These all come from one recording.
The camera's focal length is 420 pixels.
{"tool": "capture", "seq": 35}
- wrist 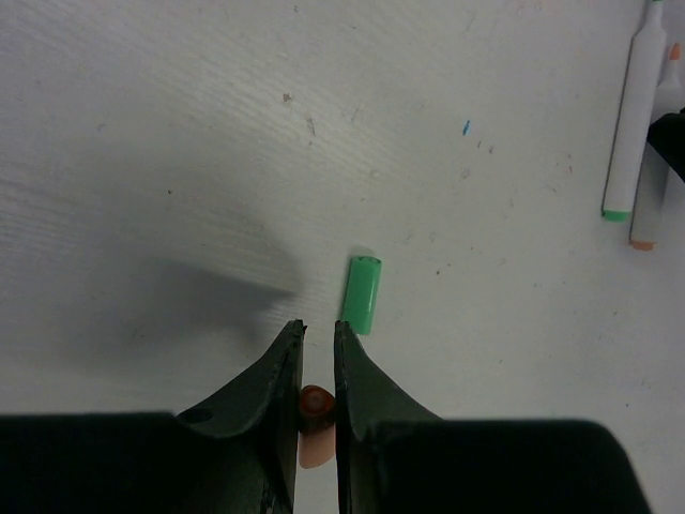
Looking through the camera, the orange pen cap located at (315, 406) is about 11.3 cm away.
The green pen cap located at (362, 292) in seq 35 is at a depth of 16.7 cm.
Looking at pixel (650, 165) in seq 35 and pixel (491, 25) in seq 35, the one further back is pixel (650, 165) in seq 35.
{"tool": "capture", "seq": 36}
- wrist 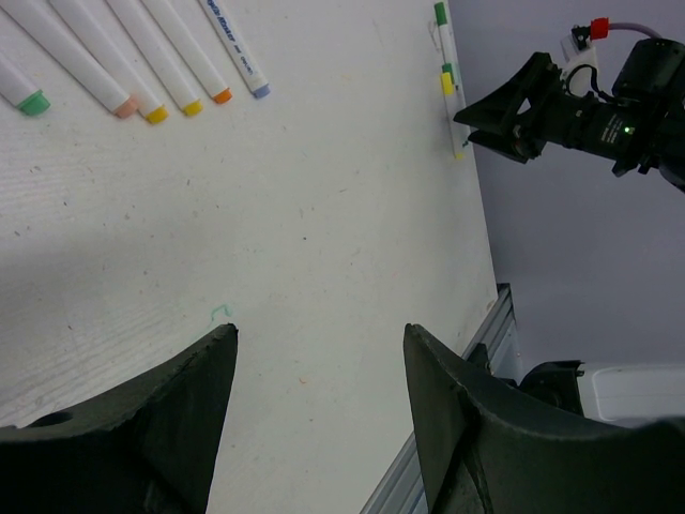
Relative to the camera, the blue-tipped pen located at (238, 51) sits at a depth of 27.8 cm.
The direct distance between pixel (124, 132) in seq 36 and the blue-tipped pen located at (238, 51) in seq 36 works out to 10.4 cm.
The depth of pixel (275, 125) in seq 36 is 31.2 cm.
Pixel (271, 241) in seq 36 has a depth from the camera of 30.1 cm.
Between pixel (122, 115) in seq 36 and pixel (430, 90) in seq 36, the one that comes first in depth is pixel (122, 115) in seq 36.
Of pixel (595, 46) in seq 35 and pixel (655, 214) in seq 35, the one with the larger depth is pixel (655, 214) in seq 35.
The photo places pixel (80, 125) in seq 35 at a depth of 11.4 cm.
